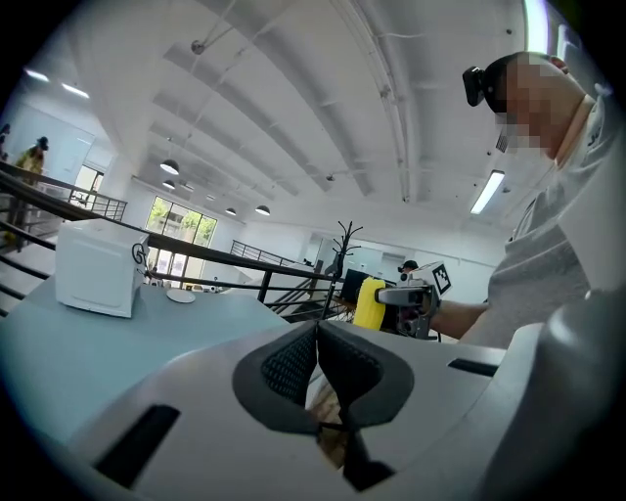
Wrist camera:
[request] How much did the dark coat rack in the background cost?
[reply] The photo doesn't show a price, so I can't tell what it cost.
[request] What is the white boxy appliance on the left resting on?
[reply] A pale blue-green tabletop
[request] Of the plate @ <181, 296> and the point @ <370, 303>, which has the smaller depth?
[reply] The point @ <370, 303>
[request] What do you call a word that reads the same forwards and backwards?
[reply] A word that reads the same in both directions is called a palindrome.
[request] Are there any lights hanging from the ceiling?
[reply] Yes, several
